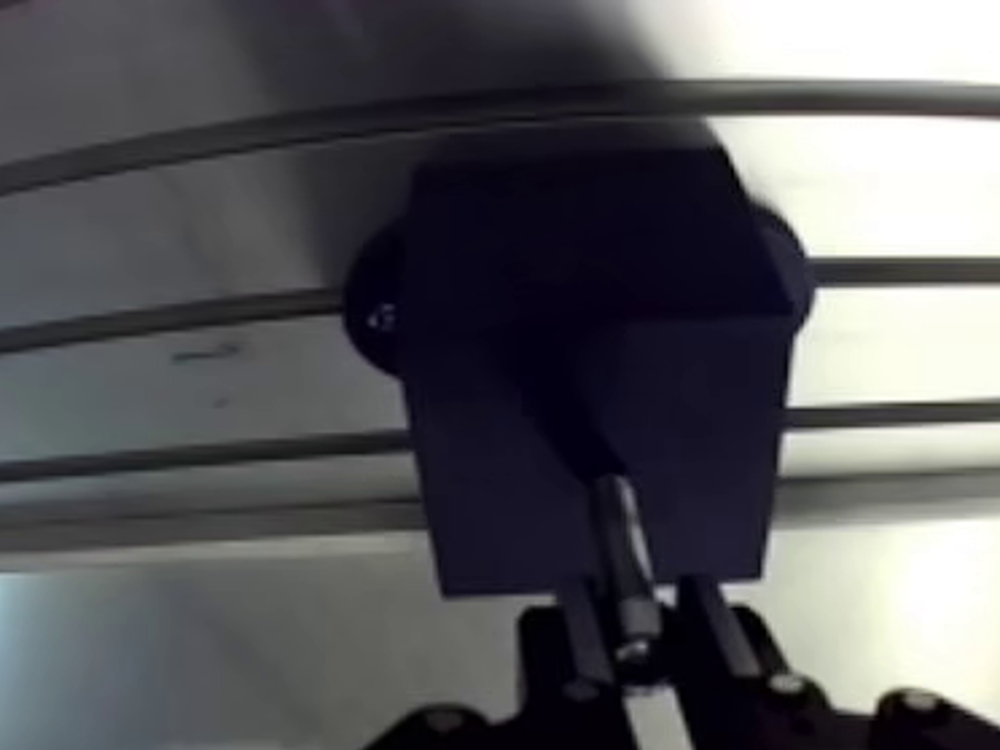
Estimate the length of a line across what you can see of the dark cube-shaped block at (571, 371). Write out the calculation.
Actual size: about 7.4 cm
Opposite edges: (400, 382), (789, 359)
Apparent size = sqrt((789 - 400)^2 + (382 - 359)^2) = 390 px
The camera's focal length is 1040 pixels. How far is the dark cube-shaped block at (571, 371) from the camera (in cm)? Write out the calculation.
Depth = focal length * actual size / apparent size = 1040 * 7.4 / 390 = 19.7 cm
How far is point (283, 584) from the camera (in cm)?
33.2
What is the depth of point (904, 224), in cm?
23.7
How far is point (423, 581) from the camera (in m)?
0.329
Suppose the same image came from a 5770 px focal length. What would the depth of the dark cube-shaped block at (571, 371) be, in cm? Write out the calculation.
Depth = focal length * actual size / apparent size = 5770 * 7.4 / 390 = 109.5 cm
